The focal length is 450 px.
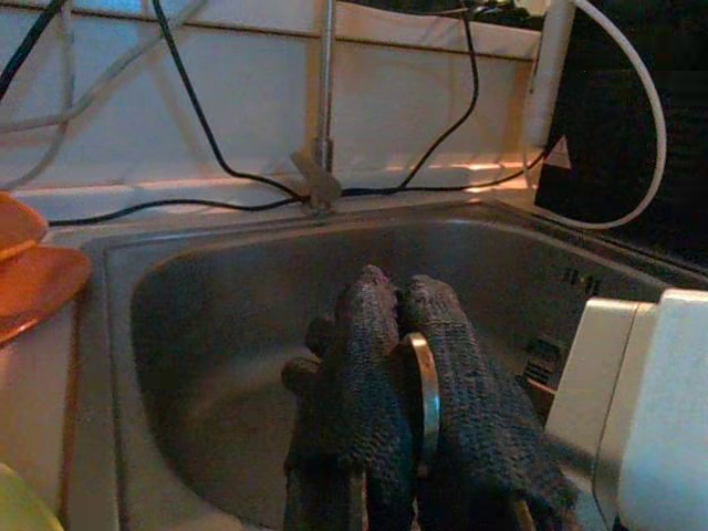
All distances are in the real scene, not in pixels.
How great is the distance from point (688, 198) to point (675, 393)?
0.50 metres

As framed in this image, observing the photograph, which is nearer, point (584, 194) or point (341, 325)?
point (341, 325)

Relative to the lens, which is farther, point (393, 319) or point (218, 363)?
point (218, 363)

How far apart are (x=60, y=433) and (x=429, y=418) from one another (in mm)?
227

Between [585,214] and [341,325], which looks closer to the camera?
[341,325]

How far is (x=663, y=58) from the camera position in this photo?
45.9 centimetres

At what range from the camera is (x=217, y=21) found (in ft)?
1.47

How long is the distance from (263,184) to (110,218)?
0.17m

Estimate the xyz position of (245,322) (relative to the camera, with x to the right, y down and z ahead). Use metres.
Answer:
(-0.120, 0.058, 0.497)

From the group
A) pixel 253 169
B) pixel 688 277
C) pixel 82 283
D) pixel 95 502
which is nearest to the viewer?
pixel 95 502

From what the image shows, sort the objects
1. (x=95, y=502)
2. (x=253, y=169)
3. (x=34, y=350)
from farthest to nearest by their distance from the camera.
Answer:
1. (x=253, y=169)
2. (x=34, y=350)
3. (x=95, y=502)

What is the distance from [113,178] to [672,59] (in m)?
0.61

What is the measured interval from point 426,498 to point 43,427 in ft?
0.76

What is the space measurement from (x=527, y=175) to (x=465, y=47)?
0.22 metres

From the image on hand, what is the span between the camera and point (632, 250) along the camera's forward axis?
0.50 metres

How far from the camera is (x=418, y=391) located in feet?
0.20

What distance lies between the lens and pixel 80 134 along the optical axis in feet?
1.46

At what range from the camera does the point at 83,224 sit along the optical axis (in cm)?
46.6

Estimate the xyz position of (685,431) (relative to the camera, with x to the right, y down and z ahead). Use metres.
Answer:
(0.058, 0.028, 0.076)

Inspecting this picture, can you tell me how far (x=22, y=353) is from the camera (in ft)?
0.90

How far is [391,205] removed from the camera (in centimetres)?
60.9

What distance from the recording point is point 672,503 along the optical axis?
7.5 centimetres

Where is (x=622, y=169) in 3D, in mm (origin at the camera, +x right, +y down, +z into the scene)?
(323, -121, 521)
